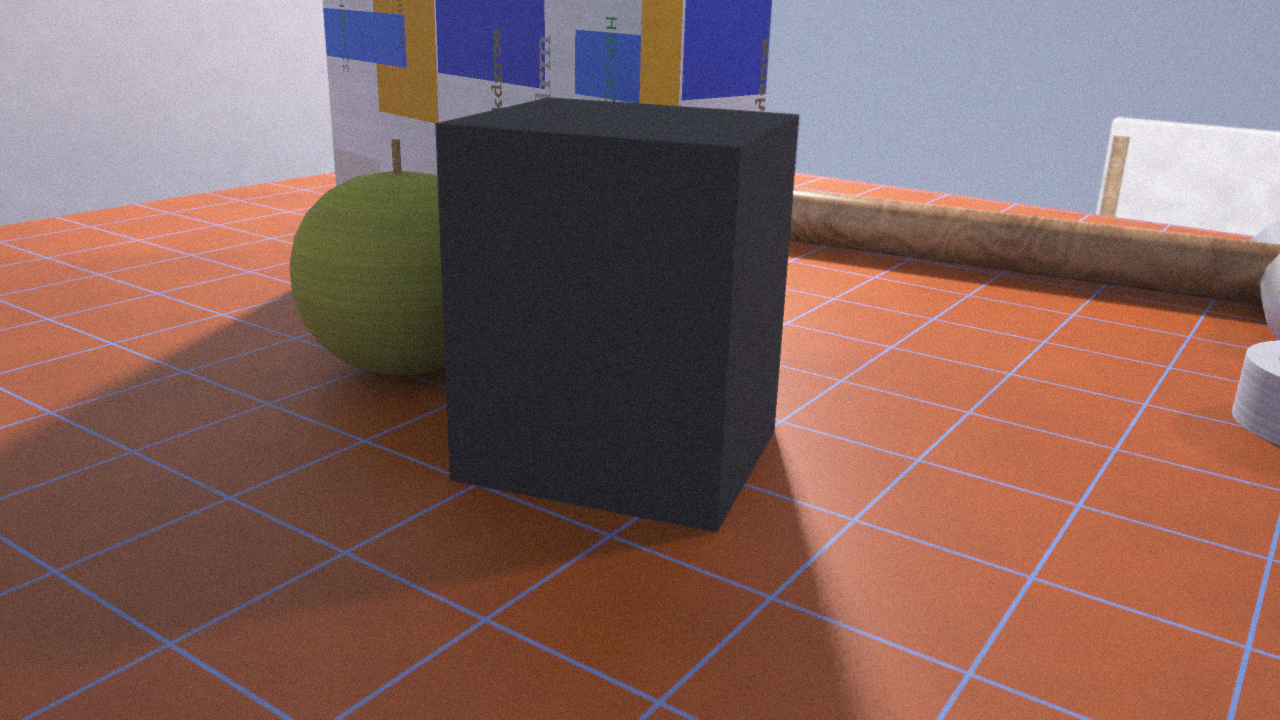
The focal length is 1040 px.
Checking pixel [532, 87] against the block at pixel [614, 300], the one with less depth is the block at pixel [614, 300].
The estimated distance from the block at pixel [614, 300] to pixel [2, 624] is 13.5cm.
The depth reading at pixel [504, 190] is 22.7cm.
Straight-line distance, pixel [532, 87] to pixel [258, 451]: 13.7cm.
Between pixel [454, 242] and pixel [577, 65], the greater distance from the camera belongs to pixel [577, 65].
